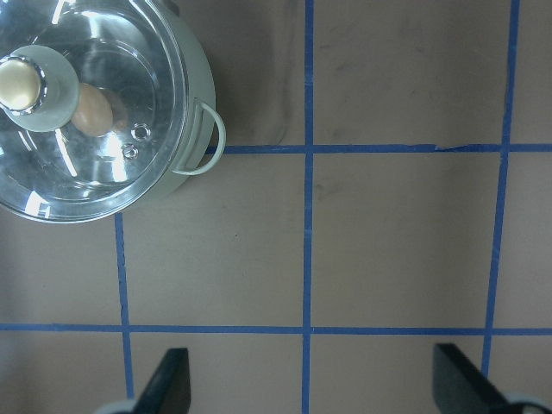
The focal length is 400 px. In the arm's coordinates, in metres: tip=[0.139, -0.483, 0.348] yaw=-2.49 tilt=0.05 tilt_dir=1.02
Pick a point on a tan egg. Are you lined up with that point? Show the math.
Tan egg: at (92, 118)
Spot straight below the gripper: (300, 222)
Offset right in the picture ≈ -0.202 m
Offset up in the picture ≈ 0.123 m
Picture right, in the arm's axes = (cos(yaw), sin(yaw)) = (cos(-2.49), sin(-2.49)) = (-0.795, -0.606)
Picture up, in the arm's axes = (-sin(yaw), cos(yaw)) = (0.606, -0.795)
Move = offset right × picture right + offset up × picture up = -0.202 × (-0.795, -0.606) + 0.123 × (0.606, -0.795) = (0.235, 0.025) m
Target = tip + move = (0.139, -0.483) + (0.235, 0.025) = (0.374, -0.458) m
Length of the move = √(0.235² + 0.025²) = 0.236 m
Lined up (within 0.02 m)? 0.236 ≥ 0.02, so no
